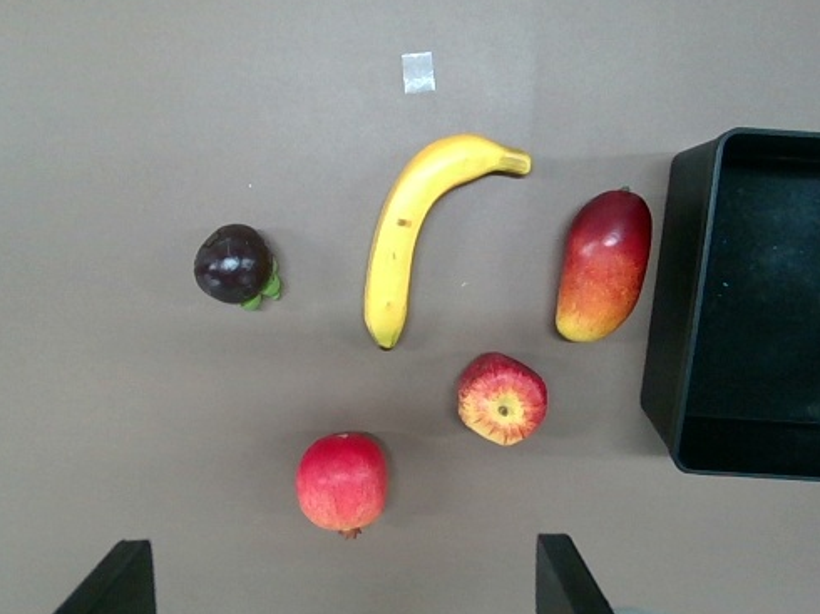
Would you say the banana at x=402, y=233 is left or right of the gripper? Right, as far as I can tell.
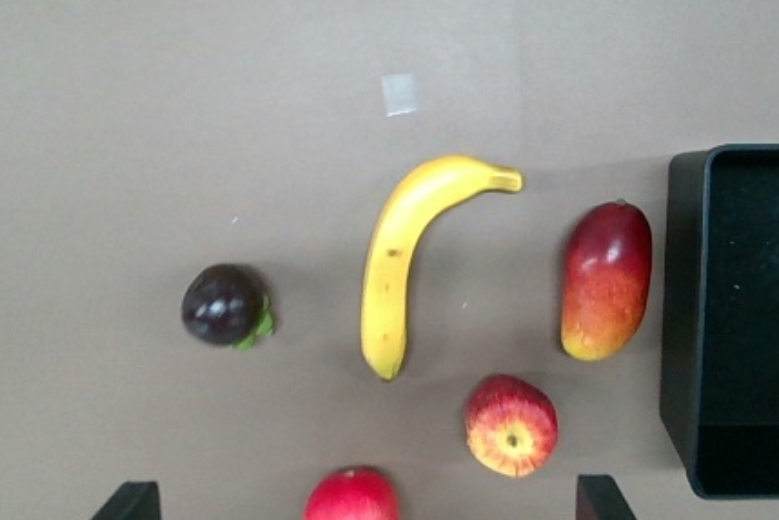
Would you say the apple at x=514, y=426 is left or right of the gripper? Right, as far as I can tell.
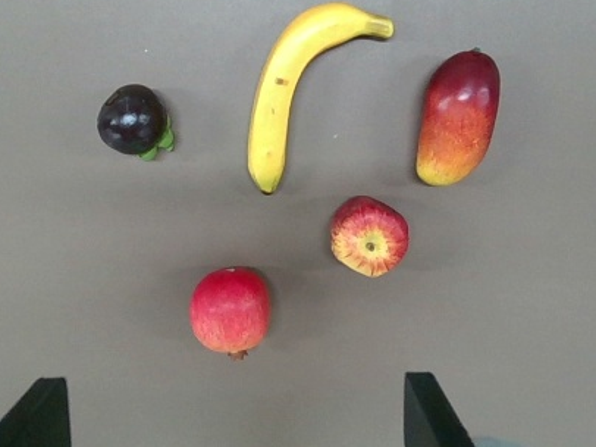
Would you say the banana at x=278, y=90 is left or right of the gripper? Right, as far as I can tell.
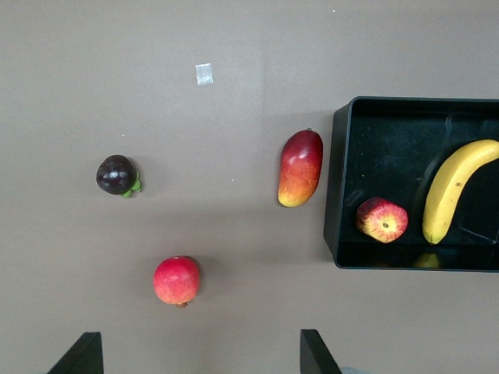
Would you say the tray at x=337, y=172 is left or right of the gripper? Right, as far as I can tell.
